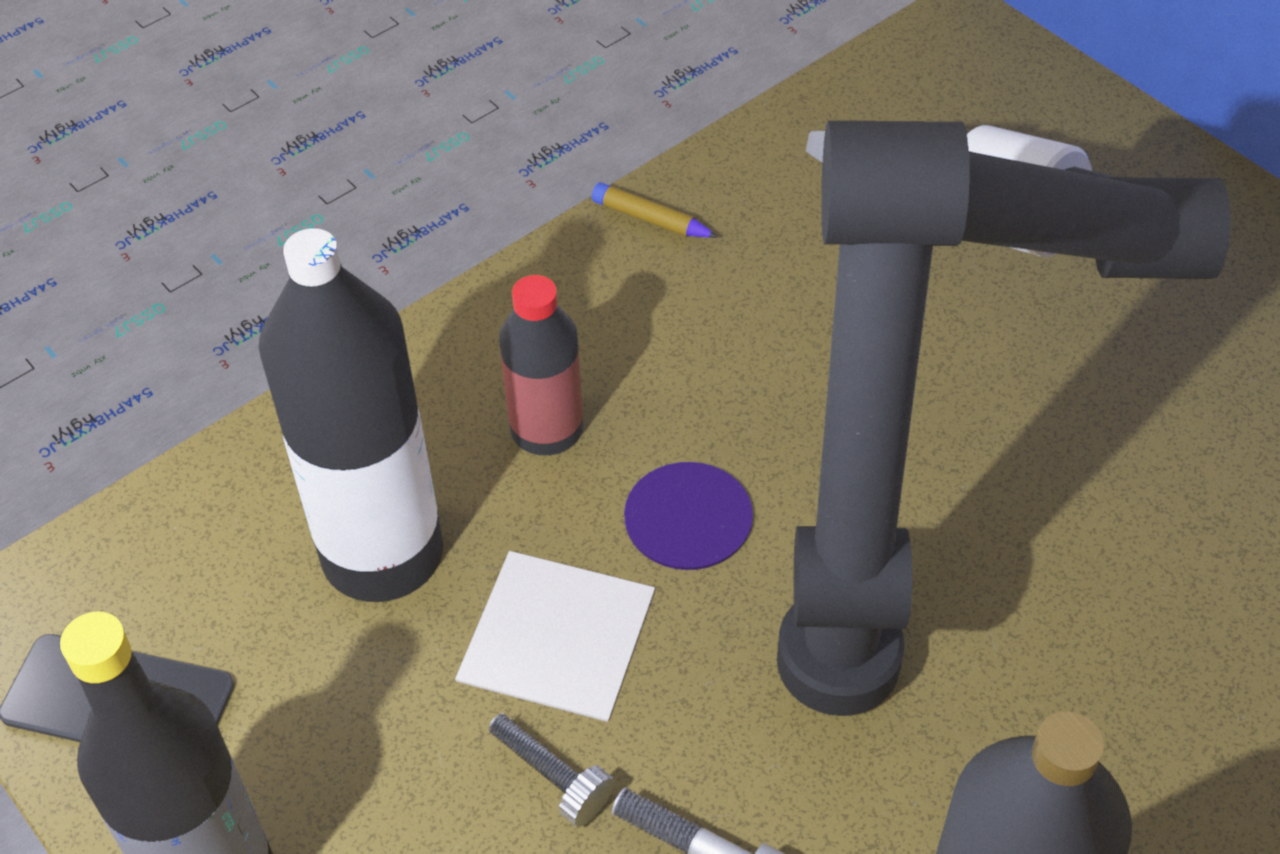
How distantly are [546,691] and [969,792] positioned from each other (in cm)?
38.5

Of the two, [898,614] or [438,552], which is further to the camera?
[438,552]

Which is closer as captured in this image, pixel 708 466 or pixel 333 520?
pixel 333 520

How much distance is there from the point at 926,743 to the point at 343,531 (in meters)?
0.409

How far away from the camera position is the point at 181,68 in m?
2.483

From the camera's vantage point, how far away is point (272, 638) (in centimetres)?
119.6

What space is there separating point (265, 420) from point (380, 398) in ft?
0.953

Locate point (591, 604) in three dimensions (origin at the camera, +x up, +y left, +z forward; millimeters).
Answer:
(-123, 34, 1206)

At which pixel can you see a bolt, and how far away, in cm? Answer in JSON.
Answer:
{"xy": [675, 827], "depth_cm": 107.8}

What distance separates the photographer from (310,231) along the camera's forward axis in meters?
1.002

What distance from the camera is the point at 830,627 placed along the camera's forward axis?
43.31 inches

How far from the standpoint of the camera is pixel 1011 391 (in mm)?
1321

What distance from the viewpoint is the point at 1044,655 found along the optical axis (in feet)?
3.870

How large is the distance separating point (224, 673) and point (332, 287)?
315 mm

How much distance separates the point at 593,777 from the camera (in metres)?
1.089

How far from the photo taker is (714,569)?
1226 millimetres

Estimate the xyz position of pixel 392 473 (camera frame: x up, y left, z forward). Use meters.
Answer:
(-0.030, 0.158, 1.110)

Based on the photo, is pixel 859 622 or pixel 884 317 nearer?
pixel 884 317
